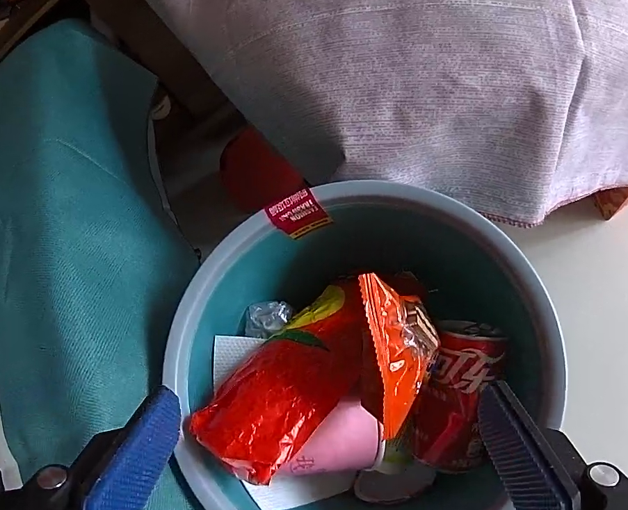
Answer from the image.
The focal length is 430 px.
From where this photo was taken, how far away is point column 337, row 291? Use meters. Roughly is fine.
Around 0.32 m.
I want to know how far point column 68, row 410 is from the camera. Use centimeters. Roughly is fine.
Around 21 cm.
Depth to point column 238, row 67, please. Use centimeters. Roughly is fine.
Around 30 cm.
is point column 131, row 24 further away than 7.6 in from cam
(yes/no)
Yes.
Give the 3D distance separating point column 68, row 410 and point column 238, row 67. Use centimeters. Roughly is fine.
Around 26 cm.
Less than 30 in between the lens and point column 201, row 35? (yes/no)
Yes.
